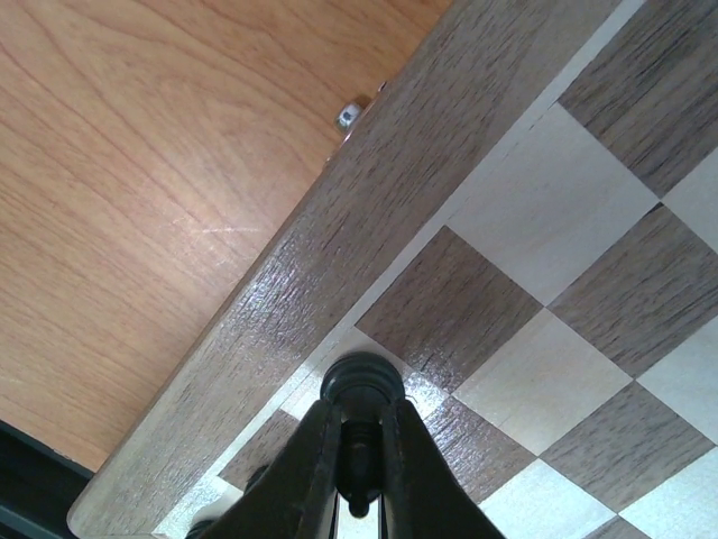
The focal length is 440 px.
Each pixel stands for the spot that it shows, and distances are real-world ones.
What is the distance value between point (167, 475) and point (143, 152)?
0.289ft

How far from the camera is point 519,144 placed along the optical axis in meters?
0.085

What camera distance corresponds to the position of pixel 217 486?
0.122 meters

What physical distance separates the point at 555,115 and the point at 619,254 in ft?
0.107

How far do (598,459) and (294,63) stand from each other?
4.88 inches

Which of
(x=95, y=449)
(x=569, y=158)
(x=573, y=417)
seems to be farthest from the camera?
(x=95, y=449)

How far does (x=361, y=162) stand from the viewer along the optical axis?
0.287 ft

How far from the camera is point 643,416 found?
10.5 cm

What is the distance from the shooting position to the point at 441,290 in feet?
0.317

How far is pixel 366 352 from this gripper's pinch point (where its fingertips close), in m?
0.016

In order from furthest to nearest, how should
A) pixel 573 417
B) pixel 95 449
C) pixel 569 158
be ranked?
pixel 95 449 > pixel 573 417 > pixel 569 158

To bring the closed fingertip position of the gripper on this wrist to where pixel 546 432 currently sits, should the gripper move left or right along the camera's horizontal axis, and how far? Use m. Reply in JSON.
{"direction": "right", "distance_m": 0.046}

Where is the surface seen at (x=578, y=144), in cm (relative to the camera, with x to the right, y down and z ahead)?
(4.2, -2.4, 8.4)

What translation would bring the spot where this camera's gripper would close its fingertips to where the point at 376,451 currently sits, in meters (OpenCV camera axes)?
(0.002, 0.001, -0.013)

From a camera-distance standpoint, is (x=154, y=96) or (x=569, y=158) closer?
(x=569, y=158)

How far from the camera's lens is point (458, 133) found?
8.4cm

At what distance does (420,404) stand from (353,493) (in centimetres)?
3.4

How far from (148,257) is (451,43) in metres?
0.097

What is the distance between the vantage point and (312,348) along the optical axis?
0.340 ft

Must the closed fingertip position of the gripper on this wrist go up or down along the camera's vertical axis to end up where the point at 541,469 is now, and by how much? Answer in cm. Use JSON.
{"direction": "down", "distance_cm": 1.8}

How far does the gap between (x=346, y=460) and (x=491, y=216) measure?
0.056 meters

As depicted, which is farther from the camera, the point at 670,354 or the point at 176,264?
the point at 176,264

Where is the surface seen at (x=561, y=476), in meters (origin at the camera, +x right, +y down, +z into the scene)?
(0.053, 0.054, 0.114)

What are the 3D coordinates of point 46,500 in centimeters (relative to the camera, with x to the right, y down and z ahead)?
(-12.8, 9.4, 17.7)

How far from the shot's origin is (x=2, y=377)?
14.2 centimetres

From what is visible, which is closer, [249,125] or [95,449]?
[249,125]

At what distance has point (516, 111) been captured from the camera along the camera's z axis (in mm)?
83
